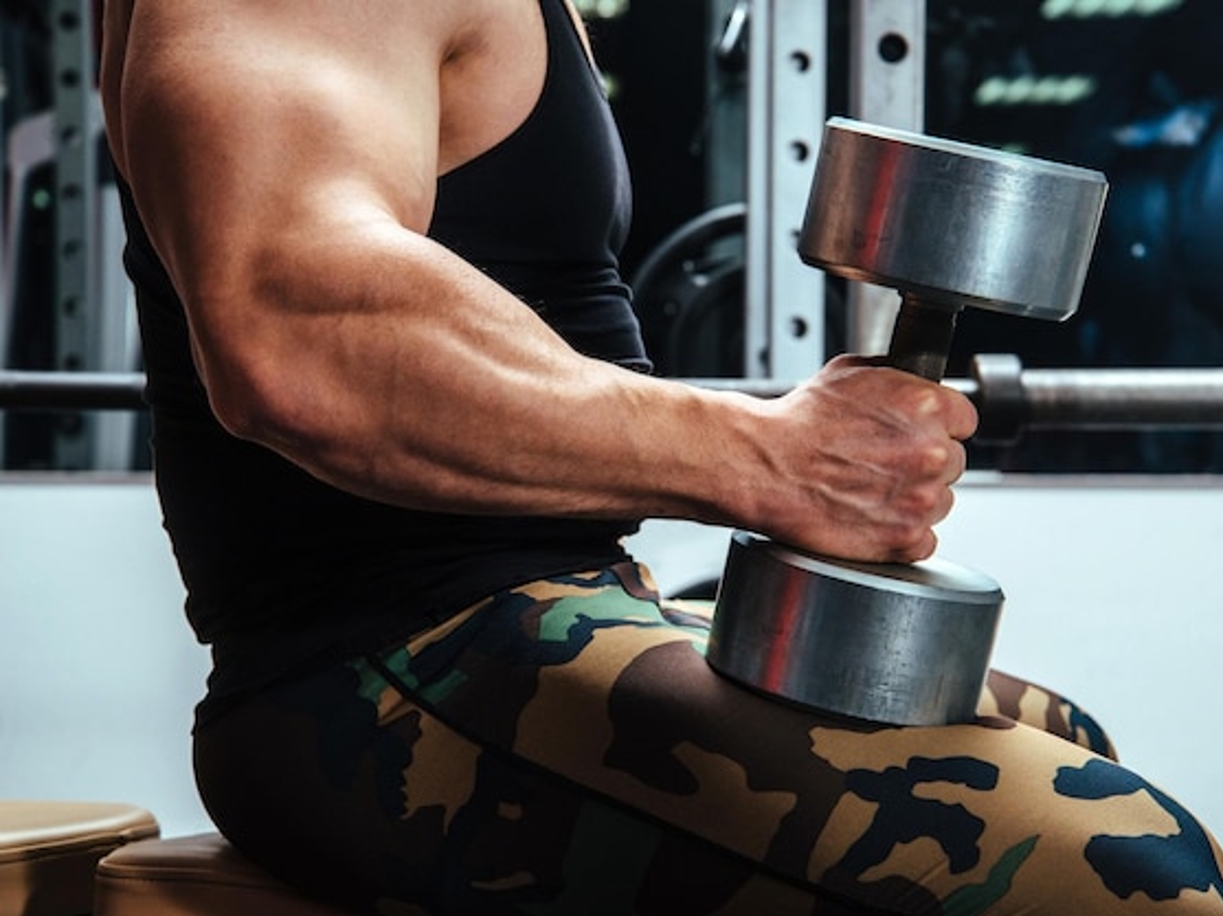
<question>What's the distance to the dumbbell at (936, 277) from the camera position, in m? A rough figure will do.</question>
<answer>1.16 m</answer>
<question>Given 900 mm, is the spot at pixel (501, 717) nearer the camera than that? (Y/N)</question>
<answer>N</answer>
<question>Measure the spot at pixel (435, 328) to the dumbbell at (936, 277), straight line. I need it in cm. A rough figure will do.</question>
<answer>25 cm</answer>
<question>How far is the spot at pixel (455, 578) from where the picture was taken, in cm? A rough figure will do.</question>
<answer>122 cm</answer>
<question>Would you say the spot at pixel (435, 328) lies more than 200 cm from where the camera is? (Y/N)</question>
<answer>N</answer>
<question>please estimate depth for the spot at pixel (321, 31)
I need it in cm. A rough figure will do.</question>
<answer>113 cm</answer>
